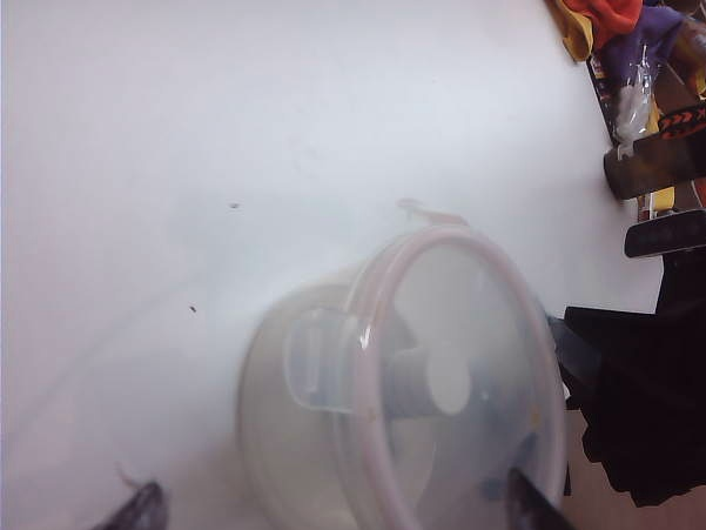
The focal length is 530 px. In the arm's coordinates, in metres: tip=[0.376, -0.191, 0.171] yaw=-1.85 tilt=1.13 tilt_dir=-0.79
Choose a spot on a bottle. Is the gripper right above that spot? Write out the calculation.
Bottle: pixel (435, 381)
Where the gripper would land: (63, 497)
Gap right in the picture ~ 0.119 m
Gap up in the picture ~ 0.051 m
Picture right, in the arm's axes = (cos(yaw), sin(yaw)) = (cos(-1.85), sin(-1.85)) = (-0.276, -0.961)
Picture up, in the arm's axes = (-sin(yaw), cos(yaw)) = (0.961, -0.276)
Move = gap right * picture right + gap up * picture up = 0.119 * (-0.276, -0.961) + 0.051 * (0.961, -0.276) = (0.016, -0.128) m
Goal = tip + move = (0.376, -0.191) + (0.016, -0.128) = (0.392, -0.319) m
Length of the move = sqrt(0.016**2 + (-0.128)**2) = 0.129 m
Lined up (within 0.02 m)? 0.129 >= 0.02, so no
